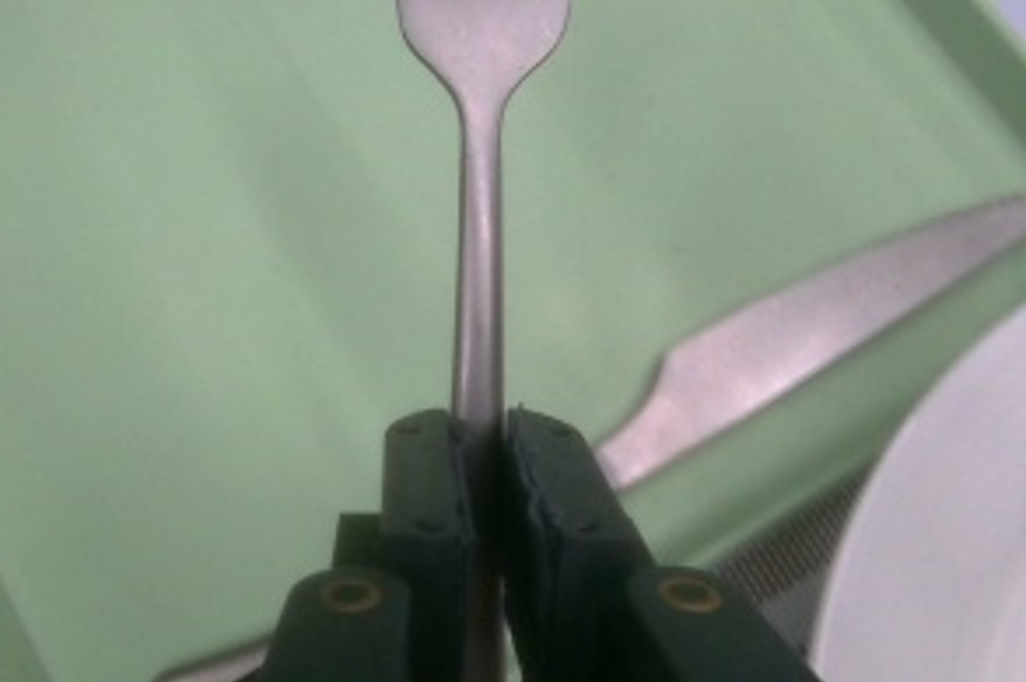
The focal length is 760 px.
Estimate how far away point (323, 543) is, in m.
0.176
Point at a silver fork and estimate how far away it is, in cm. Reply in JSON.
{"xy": [477, 40], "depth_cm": 9.6}
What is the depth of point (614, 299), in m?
0.178
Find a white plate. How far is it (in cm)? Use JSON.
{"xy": [989, 585], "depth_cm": 14.0}
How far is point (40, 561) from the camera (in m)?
0.181
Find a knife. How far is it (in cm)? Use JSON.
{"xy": [779, 341], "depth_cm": 17.1}
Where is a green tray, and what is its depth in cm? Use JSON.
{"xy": [103, 201], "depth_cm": 19.2}
